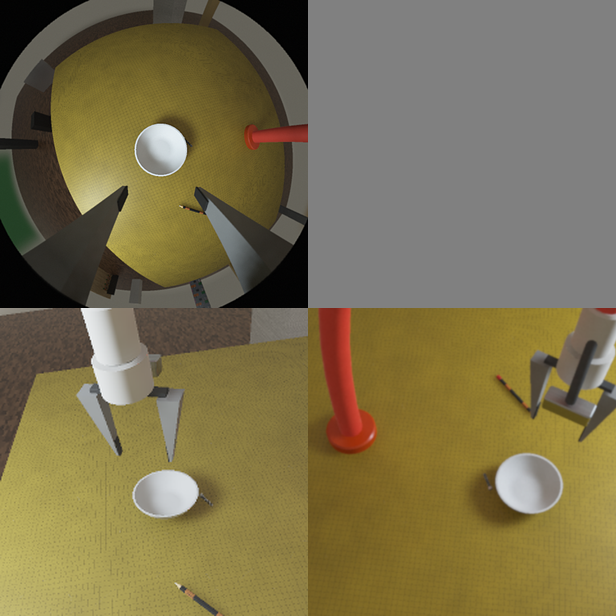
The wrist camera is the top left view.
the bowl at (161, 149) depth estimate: 24.6 centimeters
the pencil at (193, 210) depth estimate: 25.1 centimeters
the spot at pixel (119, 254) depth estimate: 26.3 centimeters
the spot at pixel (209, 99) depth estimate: 24.7 centimeters
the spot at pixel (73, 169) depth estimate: 24.8 centimeters
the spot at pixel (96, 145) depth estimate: 24.7 centimeters
